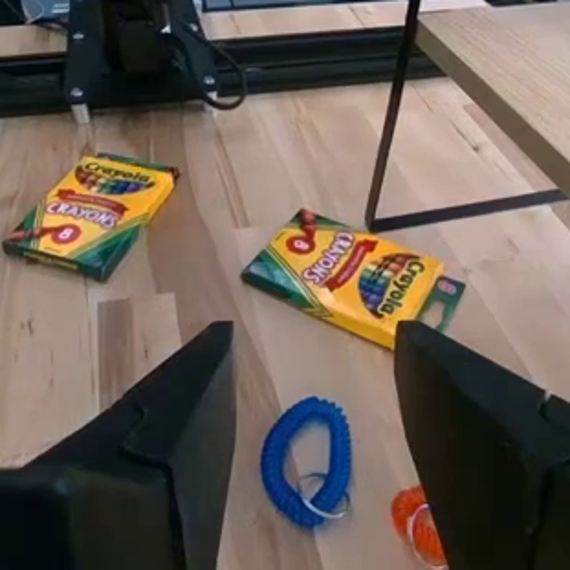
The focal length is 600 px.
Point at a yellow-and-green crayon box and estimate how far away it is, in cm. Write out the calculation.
Location: (341, 274)
Endpoints: (269, 246), (451, 319)
Size in pixels = √((451 - 269)² + (319 - 246)²) = 196 px
True size ≈ 11.5 cm
Distance from the camera = focal length · true size / size in pixels = 600 · 11.5 / 196 = 35.2 cm
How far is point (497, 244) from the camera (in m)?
0.391
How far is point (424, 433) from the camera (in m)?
0.091
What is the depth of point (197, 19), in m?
0.514
